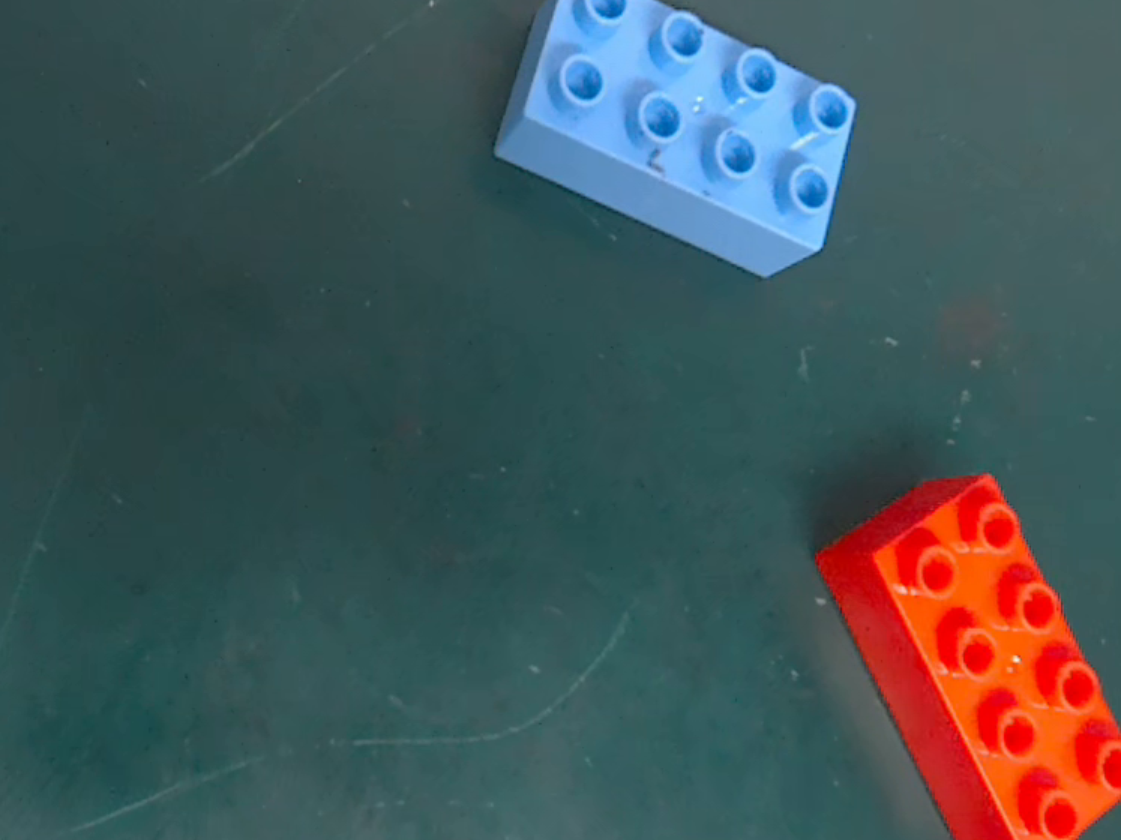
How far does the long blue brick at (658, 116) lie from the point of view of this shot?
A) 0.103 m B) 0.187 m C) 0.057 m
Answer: B) 0.187 m
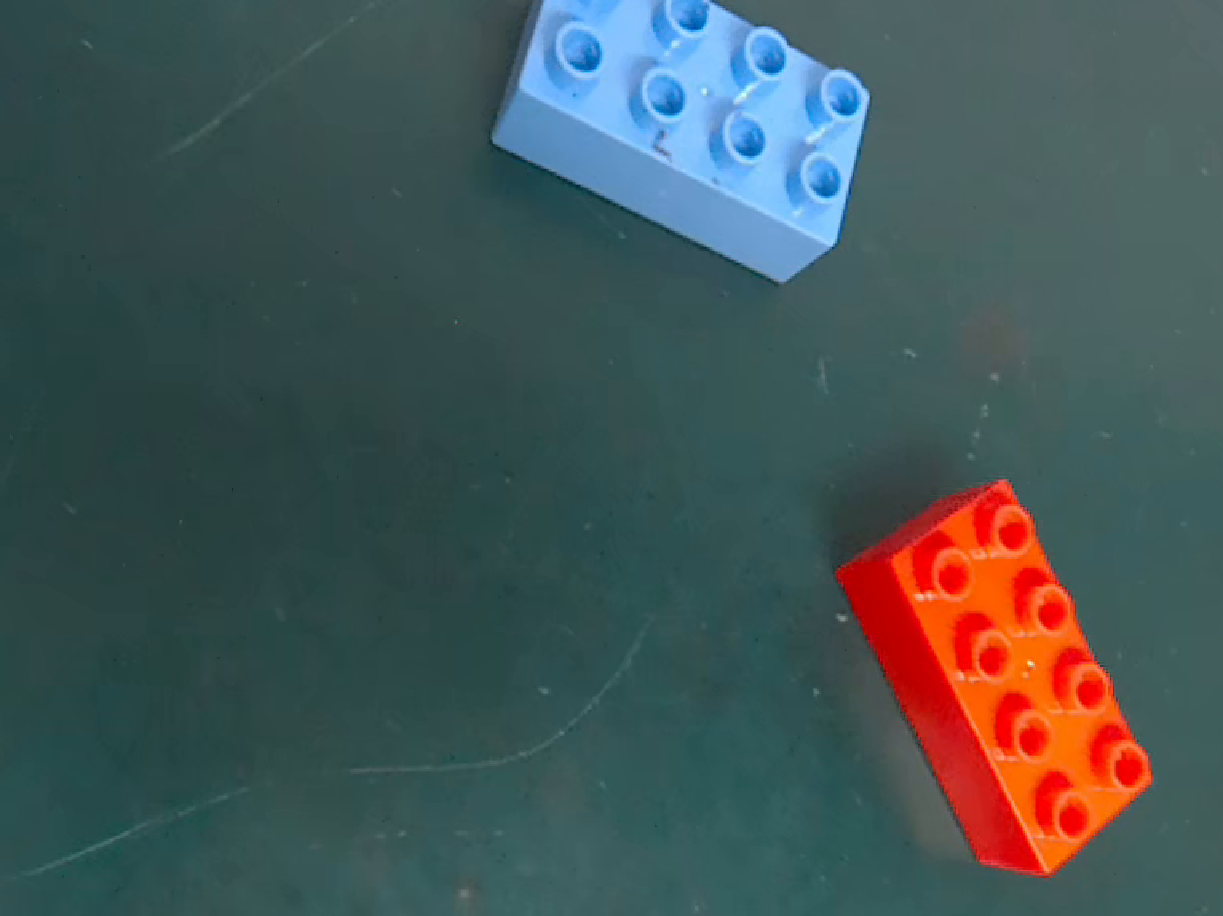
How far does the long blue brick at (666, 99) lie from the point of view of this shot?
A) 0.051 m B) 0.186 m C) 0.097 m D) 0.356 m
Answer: B) 0.186 m
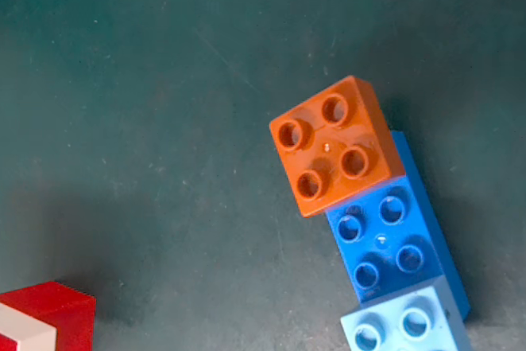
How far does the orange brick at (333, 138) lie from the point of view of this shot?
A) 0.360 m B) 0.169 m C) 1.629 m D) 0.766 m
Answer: B) 0.169 m
